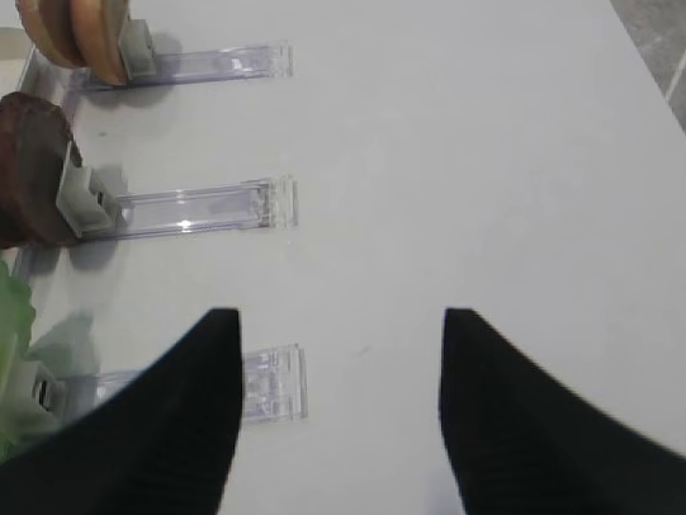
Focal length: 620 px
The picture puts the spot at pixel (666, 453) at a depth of 0.073 metres.
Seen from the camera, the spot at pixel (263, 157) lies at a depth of 0.435 metres.
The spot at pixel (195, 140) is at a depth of 0.447 metres.
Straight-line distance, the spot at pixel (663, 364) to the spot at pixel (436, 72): 0.263 metres.
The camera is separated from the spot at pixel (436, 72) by 0.476 metres.
